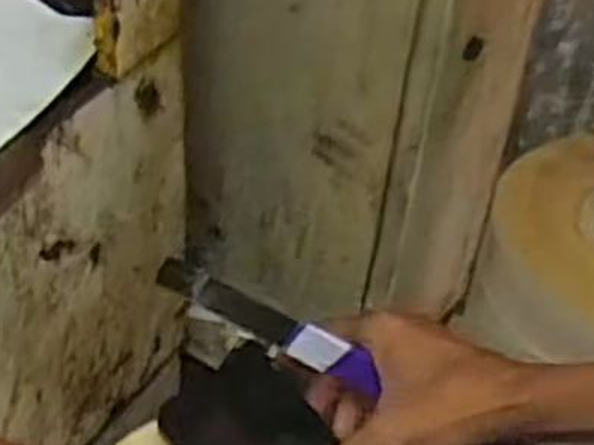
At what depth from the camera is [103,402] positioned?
917 mm

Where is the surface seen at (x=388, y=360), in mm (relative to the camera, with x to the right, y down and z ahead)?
(47, 71, 541)

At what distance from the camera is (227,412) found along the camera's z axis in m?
0.598

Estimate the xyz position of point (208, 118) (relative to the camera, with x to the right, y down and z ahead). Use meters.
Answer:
(-0.092, -0.107, 1.077)

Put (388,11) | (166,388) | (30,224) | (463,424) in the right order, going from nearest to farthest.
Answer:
(463,424) → (30,224) → (388,11) → (166,388)

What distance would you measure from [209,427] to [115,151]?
0.858 ft

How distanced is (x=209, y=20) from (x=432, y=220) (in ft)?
1.052

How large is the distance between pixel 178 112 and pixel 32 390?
0.249 metres

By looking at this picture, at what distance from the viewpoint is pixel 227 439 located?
59.8cm

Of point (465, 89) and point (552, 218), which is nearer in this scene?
point (552, 218)

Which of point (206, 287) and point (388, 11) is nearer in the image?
point (206, 287)

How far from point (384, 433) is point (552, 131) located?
2.342 ft

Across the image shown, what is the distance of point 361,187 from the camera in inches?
40.38

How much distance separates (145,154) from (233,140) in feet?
0.948

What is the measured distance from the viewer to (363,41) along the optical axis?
0.962m

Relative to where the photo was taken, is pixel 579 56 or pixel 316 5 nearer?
pixel 316 5

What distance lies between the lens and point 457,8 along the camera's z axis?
0.896 m

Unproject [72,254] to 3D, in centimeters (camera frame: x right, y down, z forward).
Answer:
(-16.9, 2.4, 77.5)

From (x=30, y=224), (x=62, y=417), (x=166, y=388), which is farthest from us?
(x=166, y=388)

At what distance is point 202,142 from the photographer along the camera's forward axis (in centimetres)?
109.6

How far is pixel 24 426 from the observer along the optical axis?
80.5 centimetres

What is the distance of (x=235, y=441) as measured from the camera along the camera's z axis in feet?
1.964

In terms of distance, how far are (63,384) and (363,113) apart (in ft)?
1.229
